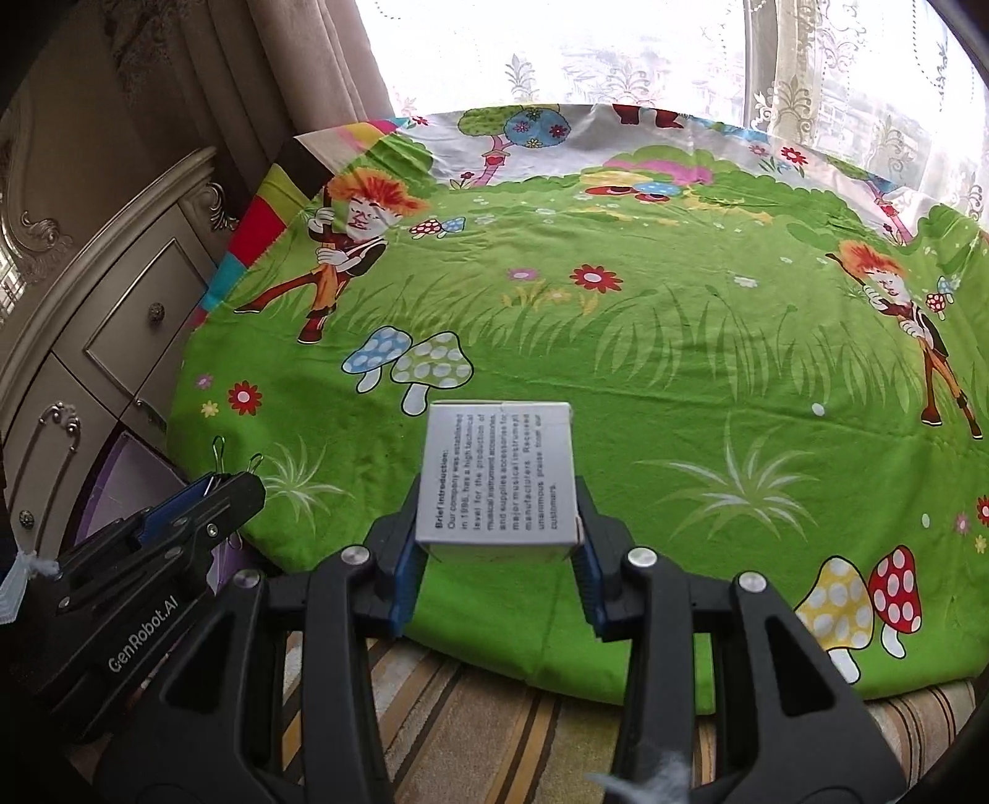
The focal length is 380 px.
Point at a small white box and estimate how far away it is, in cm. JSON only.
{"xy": [501, 474], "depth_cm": 9.3}
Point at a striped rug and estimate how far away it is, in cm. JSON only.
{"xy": [470, 693], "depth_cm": 12.1}
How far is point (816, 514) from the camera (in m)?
0.141
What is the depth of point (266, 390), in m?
0.259
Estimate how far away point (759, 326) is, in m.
0.224
